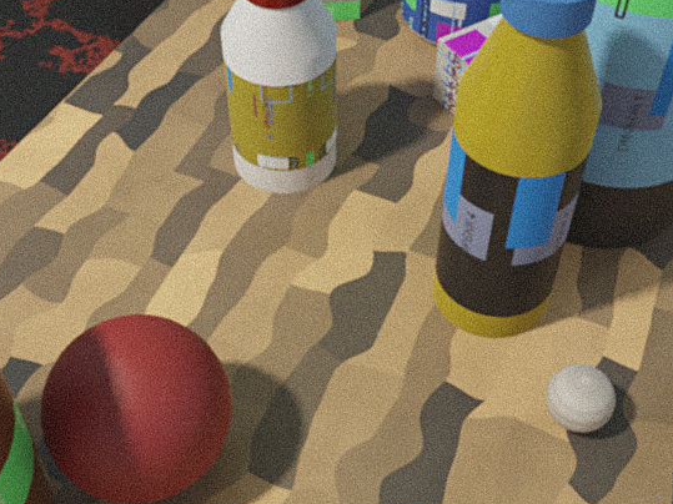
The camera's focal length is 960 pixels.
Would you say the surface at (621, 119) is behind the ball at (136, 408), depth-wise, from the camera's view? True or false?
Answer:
True
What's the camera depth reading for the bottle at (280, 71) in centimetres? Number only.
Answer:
40.5
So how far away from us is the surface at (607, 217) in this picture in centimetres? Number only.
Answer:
42.3
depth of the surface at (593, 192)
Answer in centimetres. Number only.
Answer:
41.3
